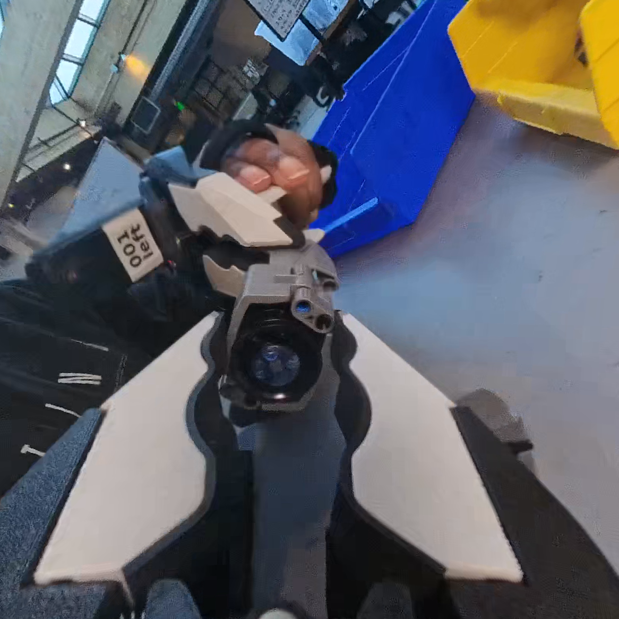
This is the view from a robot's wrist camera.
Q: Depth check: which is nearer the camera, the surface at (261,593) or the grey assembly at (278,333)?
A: grey assembly at (278,333)
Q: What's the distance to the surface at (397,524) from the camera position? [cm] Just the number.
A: 6.6
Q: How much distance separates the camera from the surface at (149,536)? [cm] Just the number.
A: 6.1
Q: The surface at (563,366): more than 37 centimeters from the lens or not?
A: No
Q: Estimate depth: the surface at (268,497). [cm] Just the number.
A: 37.3
